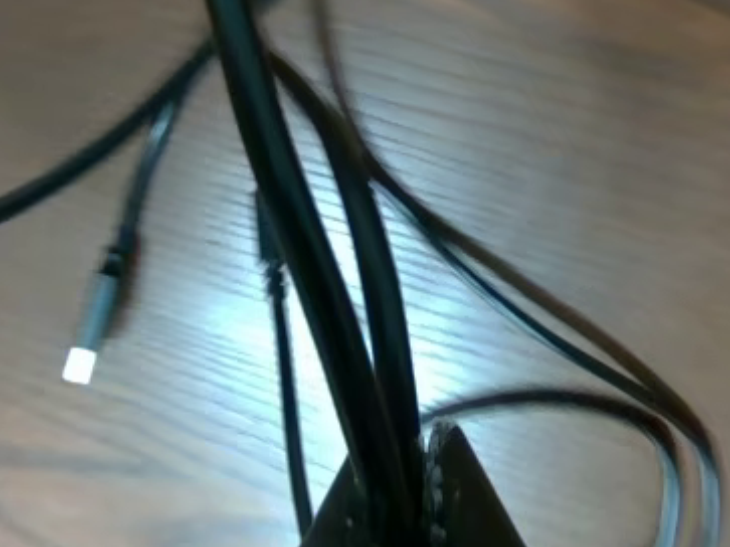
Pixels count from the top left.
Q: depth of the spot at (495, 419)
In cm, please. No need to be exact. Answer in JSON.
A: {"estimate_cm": 21}
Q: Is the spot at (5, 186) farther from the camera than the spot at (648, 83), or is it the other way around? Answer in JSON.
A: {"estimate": "spot at (5, 186)"}
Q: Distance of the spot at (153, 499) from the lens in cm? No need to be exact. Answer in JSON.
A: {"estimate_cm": 25}
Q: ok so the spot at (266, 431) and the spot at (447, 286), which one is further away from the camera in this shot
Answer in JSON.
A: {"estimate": "spot at (266, 431)"}
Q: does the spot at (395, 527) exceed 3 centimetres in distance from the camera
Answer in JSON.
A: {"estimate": true}
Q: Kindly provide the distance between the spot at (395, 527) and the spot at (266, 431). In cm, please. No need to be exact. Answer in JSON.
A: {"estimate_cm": 17}
